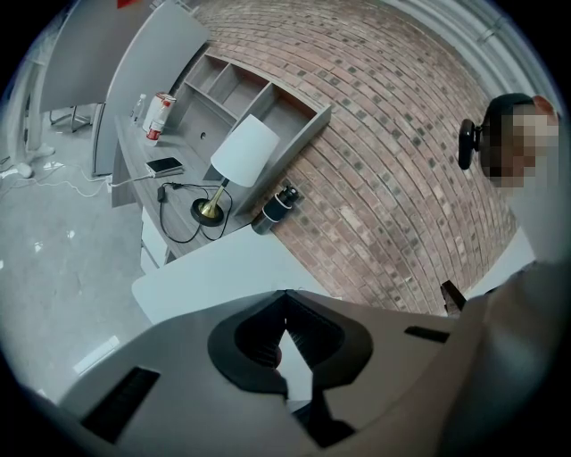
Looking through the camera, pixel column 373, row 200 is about 521 mm away.
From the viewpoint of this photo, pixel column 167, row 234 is 322 mm away.
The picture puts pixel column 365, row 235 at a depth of 567 mm.
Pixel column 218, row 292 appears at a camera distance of 318 mm.
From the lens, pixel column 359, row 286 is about 636 mm away.
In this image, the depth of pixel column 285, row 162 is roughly 546 mm.
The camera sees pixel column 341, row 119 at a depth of 473 mm.
